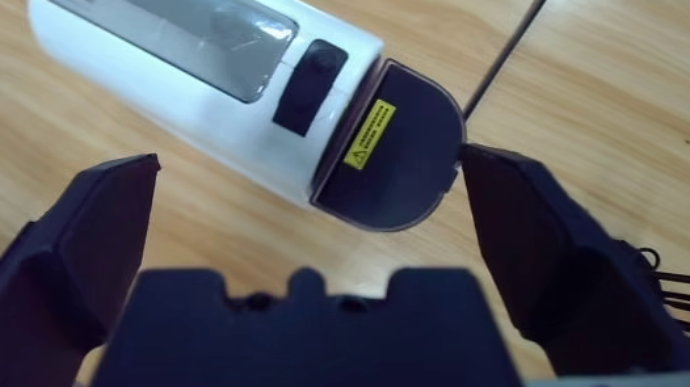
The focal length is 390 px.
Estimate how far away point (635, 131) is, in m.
0.39
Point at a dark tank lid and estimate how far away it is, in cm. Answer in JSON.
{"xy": [390, 156], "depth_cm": 24.1}
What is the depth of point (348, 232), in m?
0.40
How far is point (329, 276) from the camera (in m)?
0.40
